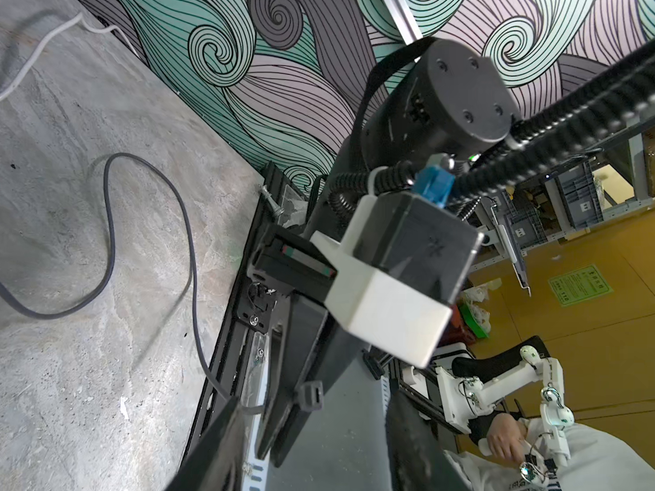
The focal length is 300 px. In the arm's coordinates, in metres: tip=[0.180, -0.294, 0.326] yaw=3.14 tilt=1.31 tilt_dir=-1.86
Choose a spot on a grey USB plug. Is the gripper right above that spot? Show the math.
Grey USB plug: at (312, 396)
Where the gripper would land: (46, 473)
Error right in the picture ≈ 0.042 m
Error up in the picture ≈ 0.017 m
Picture right, in the arm's axes = (cos(yaw), sin(yaw)) = (cos(3.14), sin(3.14)) = (-1.000, 0.002)
Picture up, in the arm's axes = (-sin(yaw), cos(yaw)) = (-0.002, -1.000)
Move = error right · picture right + error up · picture up = 0.042 · (-1.000, 0.002) + 0.017 · (-0.002, -1.000) = (-0.042, -0.017) m
Goal = tip + move = (0.180, -0.294) + (-0.042, -0.017) = (0.138, -0.311) m
Length of the move = √((-0.042)² + (-0.017)²) = 0.045 m
Lined up (within 0.02 m)? 0.045 ≥ 0.02, so no
